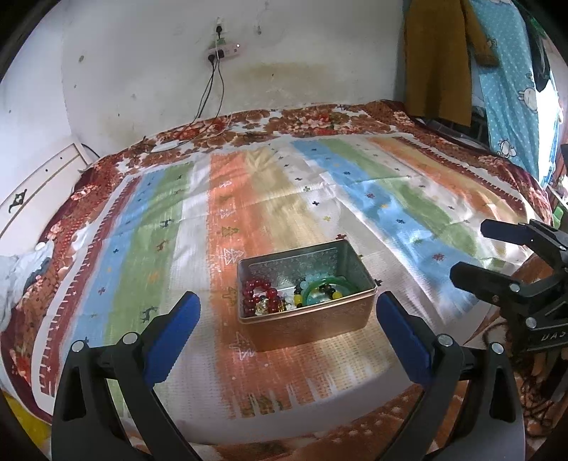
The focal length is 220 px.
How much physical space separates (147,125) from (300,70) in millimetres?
886

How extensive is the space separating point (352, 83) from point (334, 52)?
0.760ft

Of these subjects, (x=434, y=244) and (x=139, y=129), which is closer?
(x=434, y=244)

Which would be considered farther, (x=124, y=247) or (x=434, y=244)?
(x=124, y=247)

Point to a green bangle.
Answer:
[325,289]

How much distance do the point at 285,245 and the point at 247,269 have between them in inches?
4.53

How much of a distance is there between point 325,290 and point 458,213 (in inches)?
16.10

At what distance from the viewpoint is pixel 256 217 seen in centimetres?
43.6

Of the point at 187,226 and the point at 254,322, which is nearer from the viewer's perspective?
the point at 254,322

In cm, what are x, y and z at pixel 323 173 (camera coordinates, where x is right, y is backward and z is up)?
(9.4, -55.6, 15.9)

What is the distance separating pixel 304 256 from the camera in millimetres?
273

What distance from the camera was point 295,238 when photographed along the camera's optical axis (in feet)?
1.243

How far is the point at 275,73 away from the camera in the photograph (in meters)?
0.930

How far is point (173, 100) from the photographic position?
0.864 meters

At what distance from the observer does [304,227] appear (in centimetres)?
40.2

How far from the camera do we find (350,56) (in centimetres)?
93.2

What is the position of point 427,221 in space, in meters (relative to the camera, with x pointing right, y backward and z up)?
(0.297, -0.396, 0.028)

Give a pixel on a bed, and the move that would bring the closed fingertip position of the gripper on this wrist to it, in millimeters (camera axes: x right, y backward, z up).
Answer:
[270,199], offset (-39, -355, 114)

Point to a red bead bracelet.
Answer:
(257,293)

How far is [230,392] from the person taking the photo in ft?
0.596
